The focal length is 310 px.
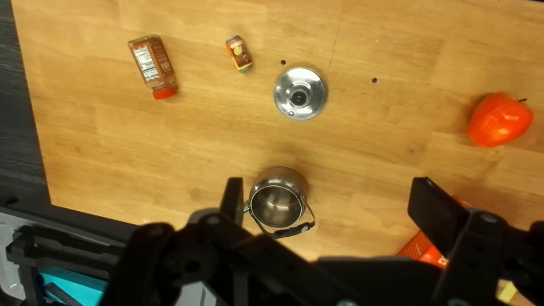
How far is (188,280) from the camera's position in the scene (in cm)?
11.3

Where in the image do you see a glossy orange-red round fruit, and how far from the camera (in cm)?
(501, 120), 46.4 cm

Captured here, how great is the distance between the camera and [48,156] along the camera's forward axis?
0.72 metres

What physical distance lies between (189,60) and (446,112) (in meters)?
0.46

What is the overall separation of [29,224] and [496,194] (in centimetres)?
152.8

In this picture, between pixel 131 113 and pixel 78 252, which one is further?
pixel 78 252

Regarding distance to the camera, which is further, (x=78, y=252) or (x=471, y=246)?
(x=78, y=252)

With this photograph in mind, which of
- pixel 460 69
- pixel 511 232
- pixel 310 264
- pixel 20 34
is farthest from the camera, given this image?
pixel 20 34

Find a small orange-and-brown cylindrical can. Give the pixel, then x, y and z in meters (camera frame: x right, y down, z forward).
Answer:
[239,53], at (-0.057, -0.170, 0.524)

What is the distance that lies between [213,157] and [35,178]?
5.946ft

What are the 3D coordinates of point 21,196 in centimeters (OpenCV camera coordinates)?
(-158.7, 26.3, 196.8)

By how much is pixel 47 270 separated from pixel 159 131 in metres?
0.98

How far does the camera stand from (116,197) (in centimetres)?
74.2

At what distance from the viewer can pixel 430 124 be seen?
21.56 inches

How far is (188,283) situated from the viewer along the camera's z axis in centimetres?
11.4

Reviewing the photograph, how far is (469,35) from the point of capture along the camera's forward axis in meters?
0.48

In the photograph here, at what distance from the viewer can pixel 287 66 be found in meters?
0.55

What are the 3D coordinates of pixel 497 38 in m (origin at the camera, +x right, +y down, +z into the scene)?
(0.342, -0.177, 0.475)

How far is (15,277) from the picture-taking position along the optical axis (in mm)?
1283
